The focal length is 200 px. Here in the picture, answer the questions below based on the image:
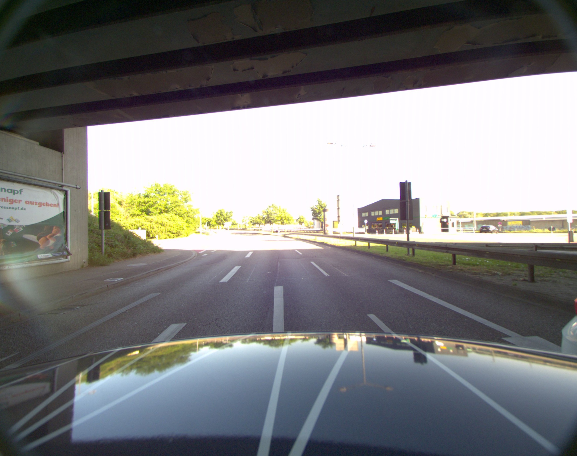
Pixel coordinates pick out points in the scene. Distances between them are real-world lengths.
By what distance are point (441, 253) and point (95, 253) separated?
14917mm

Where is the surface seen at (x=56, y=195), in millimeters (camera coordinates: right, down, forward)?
(-8307, -1245, 7209)

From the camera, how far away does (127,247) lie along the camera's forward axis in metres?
12.0

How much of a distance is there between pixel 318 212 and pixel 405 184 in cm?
4563

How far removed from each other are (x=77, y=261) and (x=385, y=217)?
5157 centimetres

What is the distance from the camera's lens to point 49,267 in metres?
6.95

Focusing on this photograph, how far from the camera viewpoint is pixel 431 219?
42.4 meters

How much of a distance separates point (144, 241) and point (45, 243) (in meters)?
8.96

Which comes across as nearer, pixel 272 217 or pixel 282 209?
pixel 282 209

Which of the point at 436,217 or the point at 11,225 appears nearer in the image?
the point at 11,225

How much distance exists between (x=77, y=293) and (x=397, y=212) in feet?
167

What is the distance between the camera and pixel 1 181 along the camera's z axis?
5.88m

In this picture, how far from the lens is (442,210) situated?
4387cm

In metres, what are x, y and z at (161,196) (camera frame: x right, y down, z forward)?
(-33.36, -8.73, 52.80)

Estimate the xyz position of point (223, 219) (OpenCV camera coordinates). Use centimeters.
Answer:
(-1761, -292, 5411)

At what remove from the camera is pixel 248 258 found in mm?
12629

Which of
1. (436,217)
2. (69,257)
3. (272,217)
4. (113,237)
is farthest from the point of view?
(272,217)

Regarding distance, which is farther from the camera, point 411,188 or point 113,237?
point 113,237

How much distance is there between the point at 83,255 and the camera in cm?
827

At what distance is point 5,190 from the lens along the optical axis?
5.98 meters

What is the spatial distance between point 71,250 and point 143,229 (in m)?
42.7

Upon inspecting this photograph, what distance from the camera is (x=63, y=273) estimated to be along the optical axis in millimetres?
7531

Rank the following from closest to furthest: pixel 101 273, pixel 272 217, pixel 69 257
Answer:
pixel 69 257 < pixel 101 273 < pixel 272 217
